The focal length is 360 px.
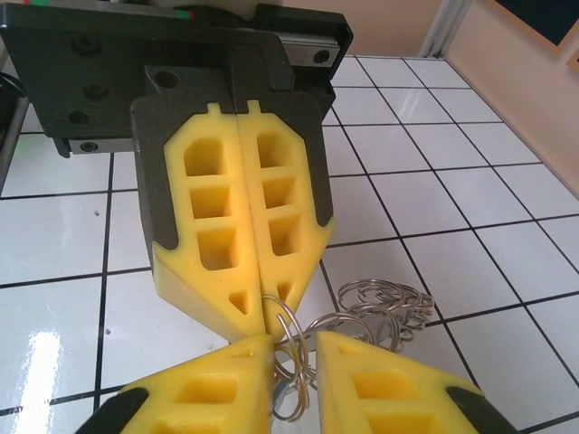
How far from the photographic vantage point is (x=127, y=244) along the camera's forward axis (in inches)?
13.21

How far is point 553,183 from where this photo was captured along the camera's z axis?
1.666 feet

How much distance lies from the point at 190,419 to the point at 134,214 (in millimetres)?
332

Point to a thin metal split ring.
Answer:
(301, 335)

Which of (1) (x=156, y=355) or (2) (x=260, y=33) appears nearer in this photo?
(2) (x=260, y=33)

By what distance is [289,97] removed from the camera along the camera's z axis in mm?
106

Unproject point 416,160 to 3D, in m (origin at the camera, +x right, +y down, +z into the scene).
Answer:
(0.175, -0.083, 0.490)

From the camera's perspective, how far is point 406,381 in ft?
0.222

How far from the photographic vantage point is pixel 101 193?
14.47 inches

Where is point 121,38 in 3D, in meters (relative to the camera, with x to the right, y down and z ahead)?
(-0.043, -0.047, 0.090)

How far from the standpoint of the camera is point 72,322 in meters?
0.283

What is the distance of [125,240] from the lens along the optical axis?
33.7 cm

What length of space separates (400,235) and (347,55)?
0.412 m

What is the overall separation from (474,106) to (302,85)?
58.1 centimetres

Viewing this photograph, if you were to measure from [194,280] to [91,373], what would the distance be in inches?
9.25

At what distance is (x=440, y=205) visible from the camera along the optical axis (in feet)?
1.445

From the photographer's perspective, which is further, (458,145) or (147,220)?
(458,145)

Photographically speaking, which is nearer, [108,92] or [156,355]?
[108,92]
